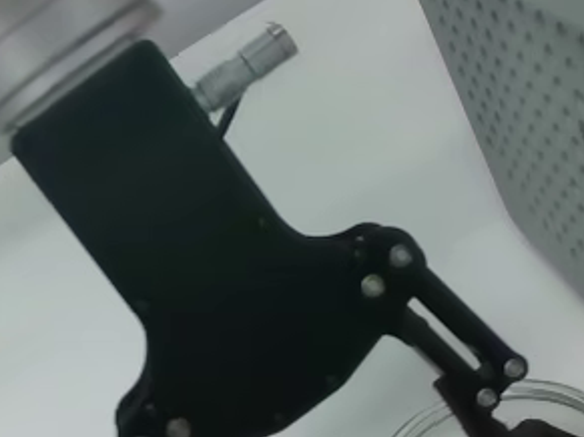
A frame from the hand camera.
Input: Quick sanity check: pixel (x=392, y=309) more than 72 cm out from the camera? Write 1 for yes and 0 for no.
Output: 0
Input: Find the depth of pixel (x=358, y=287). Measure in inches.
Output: The depth is 11.4 in.
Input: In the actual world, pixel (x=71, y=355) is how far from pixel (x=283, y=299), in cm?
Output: 26.9 cm or so.
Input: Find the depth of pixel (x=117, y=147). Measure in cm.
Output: Its depth is about 26.5 cm.
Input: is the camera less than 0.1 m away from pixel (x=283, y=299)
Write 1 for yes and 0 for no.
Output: 0
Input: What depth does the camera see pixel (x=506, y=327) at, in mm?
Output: Depth: 437 mm.
